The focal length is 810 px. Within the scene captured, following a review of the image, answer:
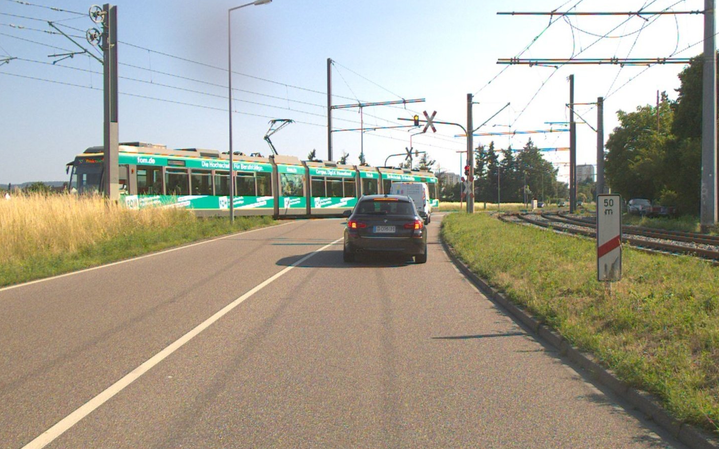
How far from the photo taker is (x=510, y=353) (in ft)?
26.0

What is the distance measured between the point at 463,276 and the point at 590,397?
29.6 feet

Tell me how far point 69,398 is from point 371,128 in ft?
168

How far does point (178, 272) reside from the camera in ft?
50.8

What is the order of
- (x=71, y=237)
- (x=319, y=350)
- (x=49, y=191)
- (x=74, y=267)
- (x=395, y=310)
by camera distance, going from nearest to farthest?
(x=319, y=350)
(x=395, y=310)
(x=74, y=267)
(x=71, y=237)
(x=49, y=191)

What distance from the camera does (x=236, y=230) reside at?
1171 inches

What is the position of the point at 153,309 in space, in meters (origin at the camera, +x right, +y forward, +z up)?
(-2.66, 10.58, -1.05)

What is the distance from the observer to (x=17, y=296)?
11.8 meters

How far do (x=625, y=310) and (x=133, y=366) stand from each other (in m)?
4.81

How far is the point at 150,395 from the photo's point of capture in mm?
6149

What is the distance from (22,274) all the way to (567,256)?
9.32 metres

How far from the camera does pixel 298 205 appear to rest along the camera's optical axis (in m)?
47.0

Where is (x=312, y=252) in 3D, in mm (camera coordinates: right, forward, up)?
(-1184, 20552, -666)

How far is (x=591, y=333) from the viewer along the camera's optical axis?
7885mm

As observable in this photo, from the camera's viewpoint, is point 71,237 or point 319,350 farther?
point 71,237

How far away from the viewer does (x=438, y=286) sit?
1356cm

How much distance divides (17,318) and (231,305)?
2674 mm

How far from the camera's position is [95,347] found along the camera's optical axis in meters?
7.99

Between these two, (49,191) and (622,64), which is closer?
(49,191)

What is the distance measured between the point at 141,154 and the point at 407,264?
2159cm

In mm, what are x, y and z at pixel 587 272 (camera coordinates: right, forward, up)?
(3283, 11711, -664)

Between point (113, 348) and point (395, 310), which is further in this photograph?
point (395, 310)

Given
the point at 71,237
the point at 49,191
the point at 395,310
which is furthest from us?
the point at 49,191
